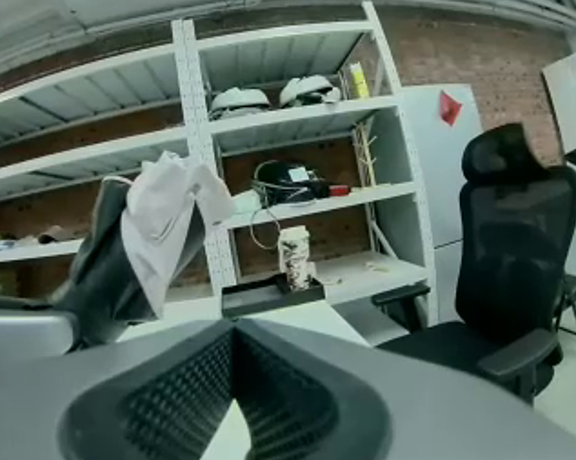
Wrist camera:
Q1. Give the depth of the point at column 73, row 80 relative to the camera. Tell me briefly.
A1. Looks like 101.3cm.

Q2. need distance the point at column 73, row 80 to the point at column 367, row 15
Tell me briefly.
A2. 159.1cm or so.

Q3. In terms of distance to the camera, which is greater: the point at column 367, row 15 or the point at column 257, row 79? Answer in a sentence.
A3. The point at column 257, row 79 is farther.

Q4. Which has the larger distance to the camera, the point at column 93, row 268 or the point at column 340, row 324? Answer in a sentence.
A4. The farther one is the point at column 340, row 324.

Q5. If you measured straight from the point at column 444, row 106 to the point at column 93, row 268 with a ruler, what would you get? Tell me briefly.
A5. 166.9cm

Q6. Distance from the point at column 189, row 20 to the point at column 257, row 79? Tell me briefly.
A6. Somewhere around 64.0cm.

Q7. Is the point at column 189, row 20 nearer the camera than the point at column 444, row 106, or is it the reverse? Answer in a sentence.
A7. I'd say the point at column 189, row 20.

